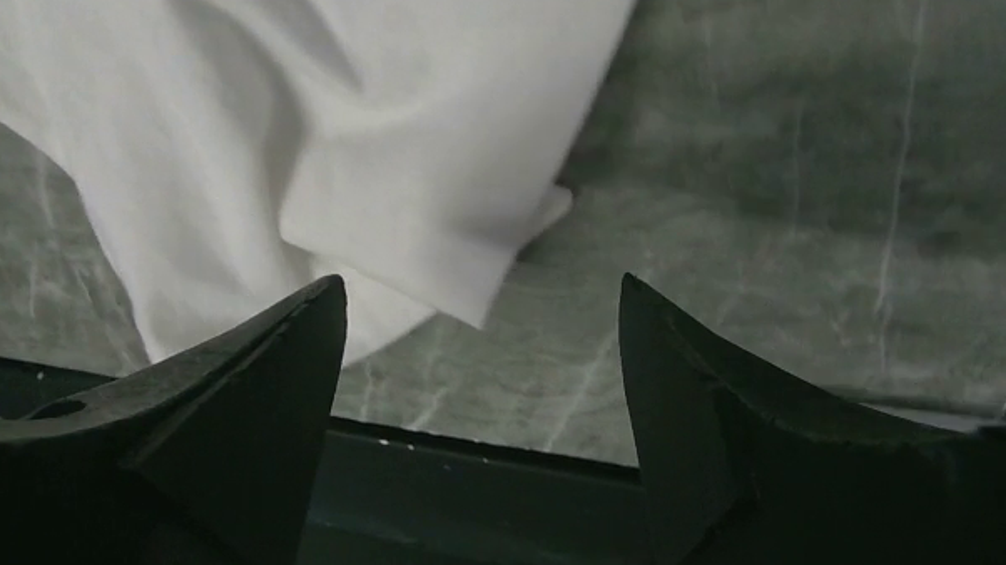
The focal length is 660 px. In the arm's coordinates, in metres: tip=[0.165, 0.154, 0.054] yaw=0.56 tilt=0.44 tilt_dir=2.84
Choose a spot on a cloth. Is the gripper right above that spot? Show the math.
Cloth: at (306, 47)
Where the gripper would land: (525, 211)
Gap right in the picture ≈ -0.063 m
Gap up in the picture ≈ 0.039 m
Picture right, in the arm's axes = (cos(yaw), sin(yaw)) = (cos(0.56), sin(0.56)) = (0.847, 0.531)
Picture up, in the arm's axes = (-sin(yaw), cos(yaw)) = (-0.531, 0.847)
Move = gap right · picture right + gap up · picture up = -0.063 · (0.847, 0.531) + 0.039 · (-0.531, 0.847) = (-0.074, 0.000) m
Goal = tip + move = (0.165, 0.154) + (-0.074, 0.000) = (0.091, 0.154) m
Distance to move = √((-0.074)² + 0.000²) = 0.074 m
Lined up (within 0.02 m)? 0.074 ≥ 0.02, so no
